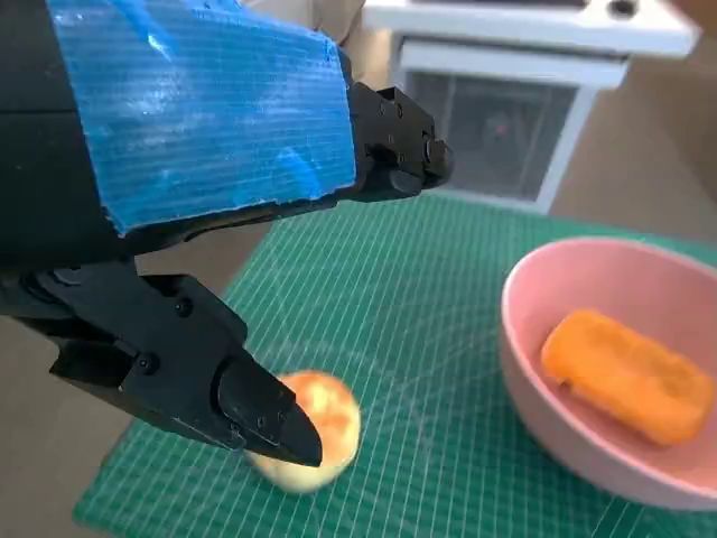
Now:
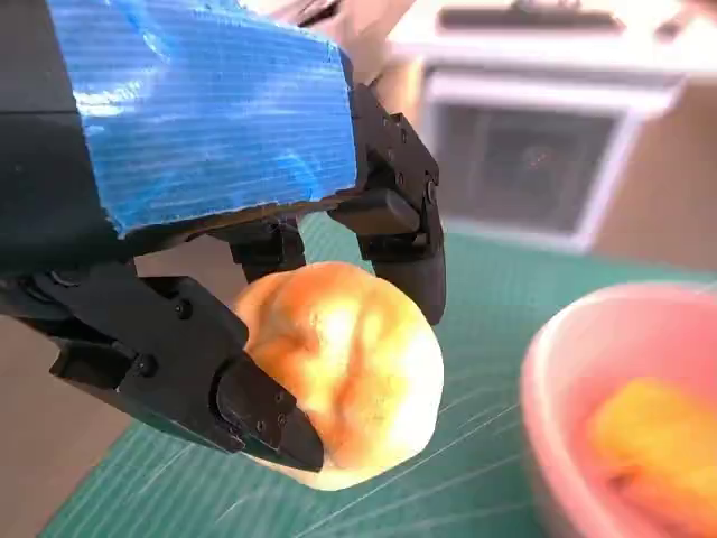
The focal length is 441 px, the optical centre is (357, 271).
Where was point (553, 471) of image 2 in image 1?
[519, 364]
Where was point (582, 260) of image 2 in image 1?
[541, 220]
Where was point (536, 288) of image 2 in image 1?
[502, 242]
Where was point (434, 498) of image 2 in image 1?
[427, 403]
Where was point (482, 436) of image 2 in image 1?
[462, 358]
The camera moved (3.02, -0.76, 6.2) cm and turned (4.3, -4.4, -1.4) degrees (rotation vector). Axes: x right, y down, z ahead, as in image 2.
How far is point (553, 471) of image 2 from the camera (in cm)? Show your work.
Match in image 1: (519, 364)
Lens distortion: small
With the camera's turn undone = (519, 364) rotated by (-4.3, 4.4, 1.4) degrees = (559, 407)
Parallax in y = 407 - 471 = -64 px
Pixels from centre = 407 - 271 = 136 px
Depth = (focal length * move down - pixels from centre * move ahead) / parallax = (441 * (-0.76) - 136 * 6.2) / (-64) = (-335.16 - 843.2) / (-64) = -1178.36 / (-64) = 18.4 cm
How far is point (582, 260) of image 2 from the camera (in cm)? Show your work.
Match in image 1: (541, 220)
Lens distortion: small
With the camera's turn undone = (541, 220) rotated by (-4.3, 4.4, 1.4) degrees = (582, 257)
Parallax in y = 257 - 260 = -3 px, too small to triangulate
Depth by eye: about 43.6 cm
